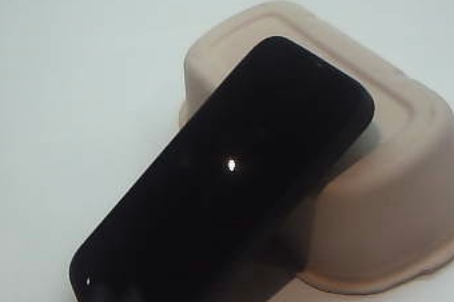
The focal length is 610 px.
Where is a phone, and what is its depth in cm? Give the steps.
Location: (184, 239)
Edge pixels: (166, 148), (300, 263)
Apparent size = √((300 − 166)² + (263 − 148)²) = 177 px
Actual size ≈ 8.4 cm
Distance from the camera = focal length × actual size ÷ apparent size = 610 × 8.4 ÷ 177 = 28.9 cm
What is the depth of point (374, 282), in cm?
27.3
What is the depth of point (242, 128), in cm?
28.4
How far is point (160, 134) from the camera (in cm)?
39.0
